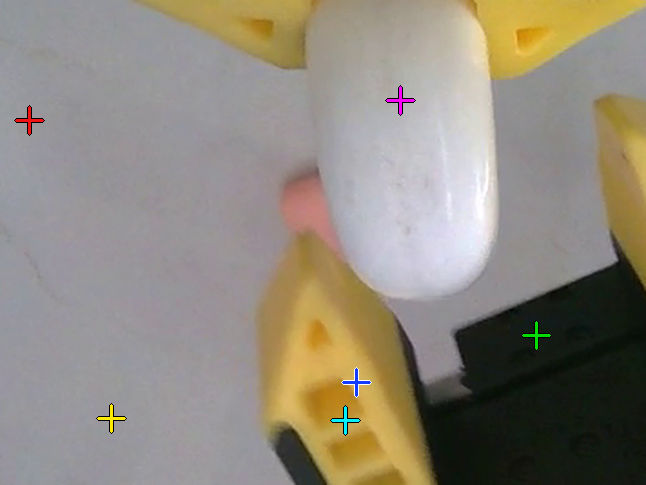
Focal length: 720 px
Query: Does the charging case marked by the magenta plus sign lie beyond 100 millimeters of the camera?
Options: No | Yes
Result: No
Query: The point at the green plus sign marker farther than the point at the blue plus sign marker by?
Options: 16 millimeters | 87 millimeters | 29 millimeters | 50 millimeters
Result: 50 millimeters
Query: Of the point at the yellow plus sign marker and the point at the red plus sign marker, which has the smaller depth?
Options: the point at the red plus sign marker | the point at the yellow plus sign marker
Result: the point at the red plus sign marker
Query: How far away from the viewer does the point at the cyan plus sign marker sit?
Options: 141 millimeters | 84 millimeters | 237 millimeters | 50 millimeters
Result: 141 millimeters
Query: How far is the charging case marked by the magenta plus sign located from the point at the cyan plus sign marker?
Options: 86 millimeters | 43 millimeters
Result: 86 millimeters
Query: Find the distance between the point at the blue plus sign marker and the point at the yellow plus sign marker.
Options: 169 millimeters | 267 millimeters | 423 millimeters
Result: 423 millimeters
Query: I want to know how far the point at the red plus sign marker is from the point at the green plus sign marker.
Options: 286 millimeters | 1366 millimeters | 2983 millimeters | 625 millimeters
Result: 286 millimeters
